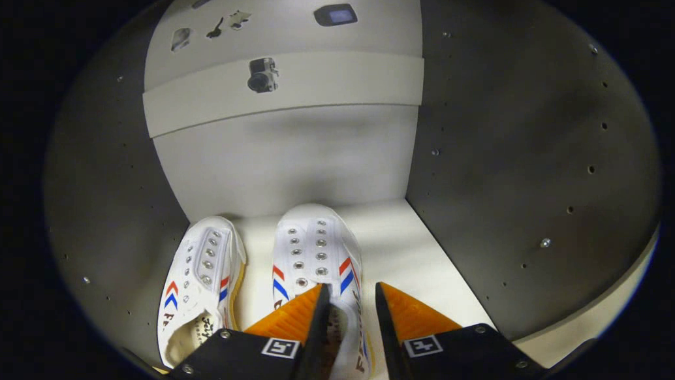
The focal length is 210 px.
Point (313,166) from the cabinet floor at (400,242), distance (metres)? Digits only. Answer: 0.139
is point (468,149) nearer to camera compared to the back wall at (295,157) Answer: Yes.
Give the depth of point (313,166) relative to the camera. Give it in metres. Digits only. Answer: 0.247
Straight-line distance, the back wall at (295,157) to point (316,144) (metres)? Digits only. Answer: 0.029
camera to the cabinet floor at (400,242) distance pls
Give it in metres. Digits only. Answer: 0.220
